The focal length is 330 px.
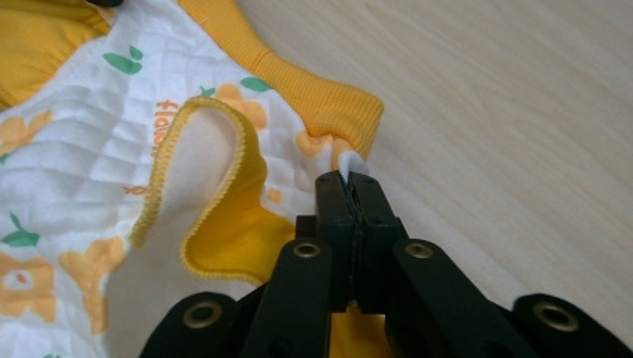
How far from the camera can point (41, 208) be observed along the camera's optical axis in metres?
0.10

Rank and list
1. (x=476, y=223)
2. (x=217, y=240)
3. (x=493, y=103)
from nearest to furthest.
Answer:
(x=217, y=240), (x=476, y=223), (x=493, y=103)

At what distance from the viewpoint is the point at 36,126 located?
0.12 meters

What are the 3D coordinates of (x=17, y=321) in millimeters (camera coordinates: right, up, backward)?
(-87, -42, -94)

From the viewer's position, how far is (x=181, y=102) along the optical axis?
133 mm

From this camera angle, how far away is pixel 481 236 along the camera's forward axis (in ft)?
0.45

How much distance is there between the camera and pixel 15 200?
96 millimetres

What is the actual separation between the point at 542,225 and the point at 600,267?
0.03 metres

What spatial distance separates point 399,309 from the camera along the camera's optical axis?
68 millimetres

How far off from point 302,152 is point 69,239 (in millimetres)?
75

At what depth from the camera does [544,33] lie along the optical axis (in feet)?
0.57

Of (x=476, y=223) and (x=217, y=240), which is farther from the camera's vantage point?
(x=476, y=223)

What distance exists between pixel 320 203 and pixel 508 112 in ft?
0.41

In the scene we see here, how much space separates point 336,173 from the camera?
3.87 inches

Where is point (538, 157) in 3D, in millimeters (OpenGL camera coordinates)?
(103, 10, -149)

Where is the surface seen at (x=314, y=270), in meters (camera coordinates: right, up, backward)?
(0.000, -0.018, -0.064)

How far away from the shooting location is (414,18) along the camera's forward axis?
0.569 feet

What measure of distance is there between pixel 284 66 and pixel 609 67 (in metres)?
0.17

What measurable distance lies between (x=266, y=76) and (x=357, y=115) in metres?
0.05

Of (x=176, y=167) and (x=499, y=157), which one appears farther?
(x=499, y=157)

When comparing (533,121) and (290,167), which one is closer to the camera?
(290,167)

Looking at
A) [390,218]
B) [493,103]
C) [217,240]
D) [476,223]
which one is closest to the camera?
[390,218]

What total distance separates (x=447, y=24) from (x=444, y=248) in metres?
0.12
